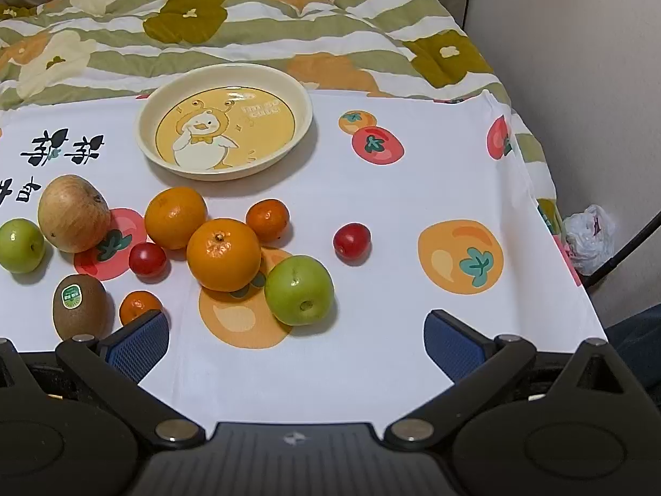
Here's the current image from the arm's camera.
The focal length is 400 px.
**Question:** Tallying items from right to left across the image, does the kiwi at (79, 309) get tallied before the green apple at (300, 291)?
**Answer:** no

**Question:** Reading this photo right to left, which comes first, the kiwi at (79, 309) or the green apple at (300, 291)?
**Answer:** the green apple

